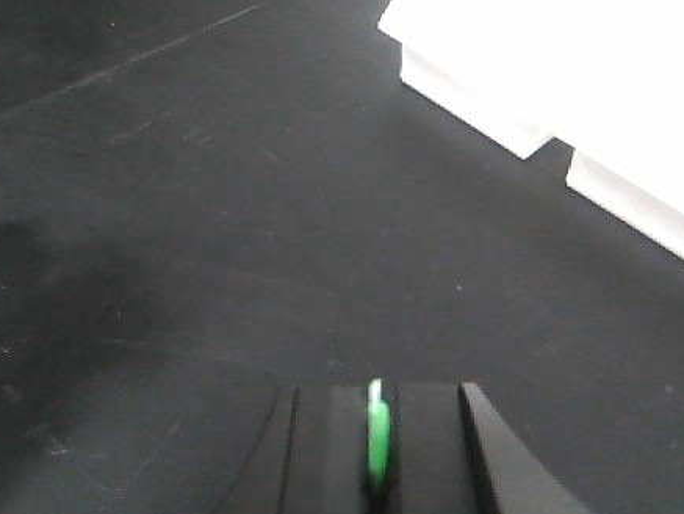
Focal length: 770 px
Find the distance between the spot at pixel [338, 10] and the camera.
70.0 centimeters.
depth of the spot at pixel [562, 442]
43.1 centimeters.
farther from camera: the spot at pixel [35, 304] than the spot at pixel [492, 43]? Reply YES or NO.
NO.
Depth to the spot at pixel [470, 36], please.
55.5 centimeters.
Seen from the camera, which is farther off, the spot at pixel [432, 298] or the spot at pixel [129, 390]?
The spot at pixel [432, 298].
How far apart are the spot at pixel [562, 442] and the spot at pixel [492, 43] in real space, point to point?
28.2 centimeters.
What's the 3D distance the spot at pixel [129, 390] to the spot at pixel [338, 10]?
42.0 centimeters.
